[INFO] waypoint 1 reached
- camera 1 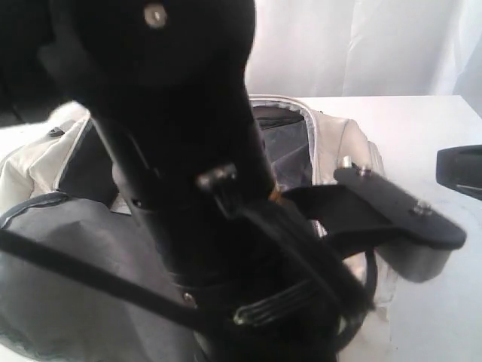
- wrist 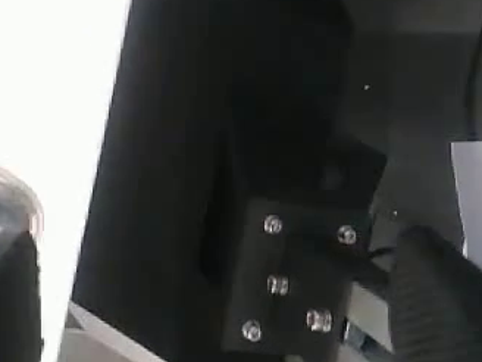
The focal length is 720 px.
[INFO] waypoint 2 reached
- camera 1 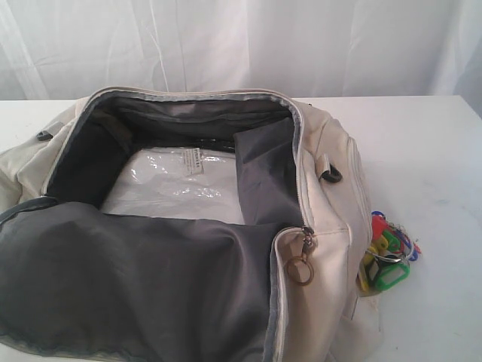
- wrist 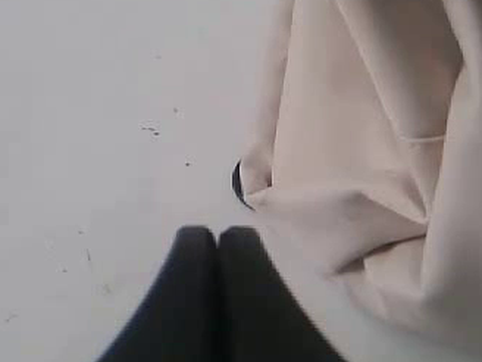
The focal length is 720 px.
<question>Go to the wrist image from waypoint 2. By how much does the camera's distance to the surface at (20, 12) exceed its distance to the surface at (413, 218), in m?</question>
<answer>0.170 m more distance.</answer>
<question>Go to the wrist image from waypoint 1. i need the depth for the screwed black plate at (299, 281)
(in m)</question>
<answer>I'd say 0.339 m.</answer>
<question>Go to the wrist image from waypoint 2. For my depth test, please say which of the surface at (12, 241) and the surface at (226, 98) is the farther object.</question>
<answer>The surface at (226, 98) is the farther one.</answer>
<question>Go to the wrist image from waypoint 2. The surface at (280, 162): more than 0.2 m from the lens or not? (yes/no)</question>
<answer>yes</answer>
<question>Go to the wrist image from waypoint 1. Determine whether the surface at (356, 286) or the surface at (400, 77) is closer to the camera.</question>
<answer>The surface at (356, 286) is closer to the camera.</answer>
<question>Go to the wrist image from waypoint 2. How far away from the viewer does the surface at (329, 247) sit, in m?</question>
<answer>Roughly 0.252 m.</answer>
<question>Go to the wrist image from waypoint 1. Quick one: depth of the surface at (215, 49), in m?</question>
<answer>0.603 m or so.</answer>
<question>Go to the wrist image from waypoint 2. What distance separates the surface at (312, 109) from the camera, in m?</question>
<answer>I'd estimate 0.284 m.</answer>
